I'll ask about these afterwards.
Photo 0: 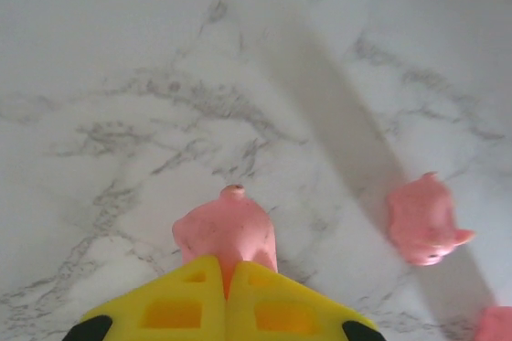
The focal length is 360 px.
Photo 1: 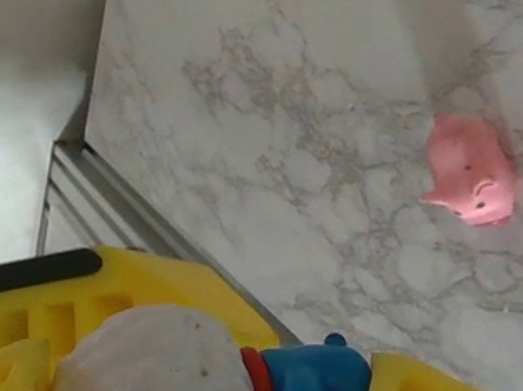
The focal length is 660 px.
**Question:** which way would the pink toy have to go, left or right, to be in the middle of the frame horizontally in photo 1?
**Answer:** left

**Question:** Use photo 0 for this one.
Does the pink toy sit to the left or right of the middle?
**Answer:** right

